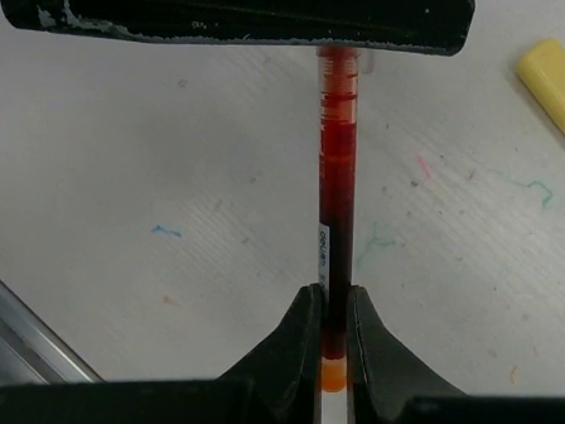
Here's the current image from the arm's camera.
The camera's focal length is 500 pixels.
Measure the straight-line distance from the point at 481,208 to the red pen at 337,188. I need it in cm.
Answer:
approximately 14.4 centimetres
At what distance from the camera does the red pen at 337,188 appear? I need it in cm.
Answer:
approximately 13.0 centimetres
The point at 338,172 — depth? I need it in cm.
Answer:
approximately 12.9 centimetres
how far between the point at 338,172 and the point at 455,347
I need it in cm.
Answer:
approximately 15.8 centimetres
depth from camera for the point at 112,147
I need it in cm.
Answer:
approximately 28.1 centimetres
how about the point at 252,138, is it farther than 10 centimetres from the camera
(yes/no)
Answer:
yes
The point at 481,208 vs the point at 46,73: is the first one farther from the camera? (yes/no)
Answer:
no
